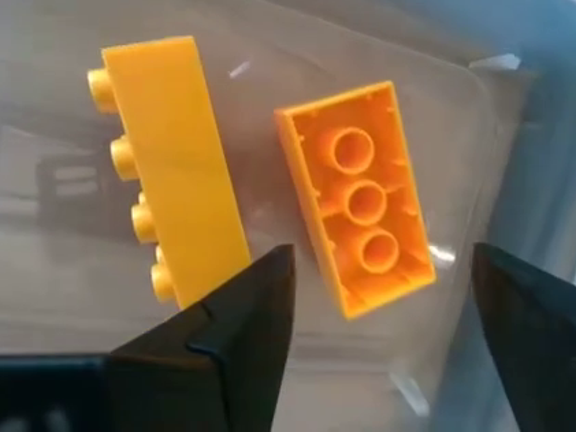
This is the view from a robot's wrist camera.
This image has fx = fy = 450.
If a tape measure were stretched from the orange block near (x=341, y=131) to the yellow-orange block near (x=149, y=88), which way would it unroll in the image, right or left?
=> left
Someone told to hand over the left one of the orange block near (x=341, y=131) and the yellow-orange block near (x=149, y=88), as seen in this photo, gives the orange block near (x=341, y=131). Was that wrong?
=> yes
